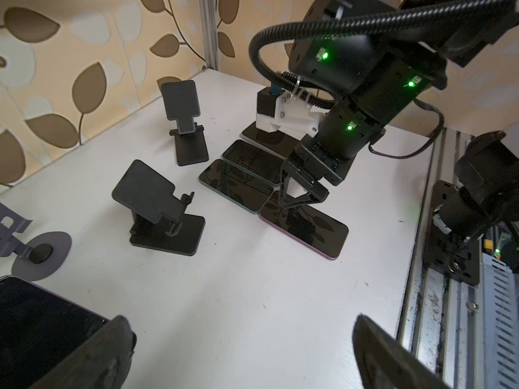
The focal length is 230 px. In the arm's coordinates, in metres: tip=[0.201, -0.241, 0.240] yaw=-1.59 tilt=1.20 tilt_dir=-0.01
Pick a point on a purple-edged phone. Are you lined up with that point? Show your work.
Purple-edged phone: at (20, 328)
Spot straight below the gripper: (243, 387)
Offset right in the picture ≈ -0.191 m
Offset up in the picture ≈ 0.029 m
Picture right, in the arm's axes = (cos(yaw), sin(yaw)) = (cos(-1.59), sin(-1.59)) = (-0.019, -1.000)
Picture up, in the arm's axes = (-sin(yaw), cos(yaw)) = (1.000, -0.019)
Move = offset right · picture right + offset up · picture up = -0.191 · (-0.019, -1.000) + 0.029 · (1.000, -0.019) = (0.033, 0.190) m
Target = tip + move = (0.201, -0.241) + (0.033, 0.190) = (0.234, -0.051) m
Distance to move = √(0.033² + 0.190²) = 0.193 m
Lined up (within 0.02 m)? 0.193 ≥ 0.02, so no
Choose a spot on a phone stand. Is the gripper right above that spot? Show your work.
Phone stand: at (143, 191)
Spot straight below the gripper: (243, 387)
Offset right in the picture ≈ -0.135 m
Offset up in the picture ≈ 0.192 m
Picture right, in the arm's axes = (cos(yaw), sin(yaw)) = (cos(-1.59), sin(-1.59)) = (-0.019, -1.000)
Picture up, in the arm's axes = (-sin(yaw), cos(yaw)) = (1.000, -0.019)
Move = offset right · picture right + offset up · picture up = -0.135 · (-0.019, -1.000) + 0.192 · (1.000, -0.019) = (0.195, 0.131) m
Target = tip + move = (0.201, -0.241) + (0.195, 0.131) = (0.396, -0.110) m
Distance to move = √(0.195² + 0.131²) = 0.235 m
Lined up (within 0.02 m)? 0.235 ≥ 0.02, so no
